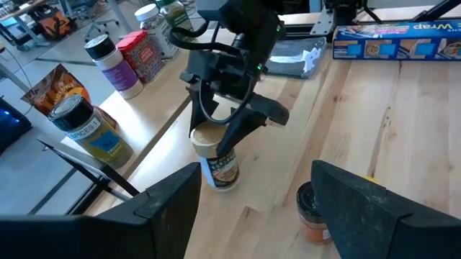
TCP vertical move in camera frame for the dark lid seen at (x=307, y=208)	down
Euclidean distance to the black lid seen at (x=70, y=114) from fingertips (inches)	9.6
the tan-lidded spice jar seen at (x=220, y=167) horizontal side vs hand	left
forward distance from fingertips along the gripper's axis to the dark lid seen at (x=307, y=208) (inches)	4.8
the tan-lidded spice jar seen at (x=220, y=167) distance along gripper axis (inches)	8.5
the dark lid seen at (x=307, y=208) left/right of gripper	right
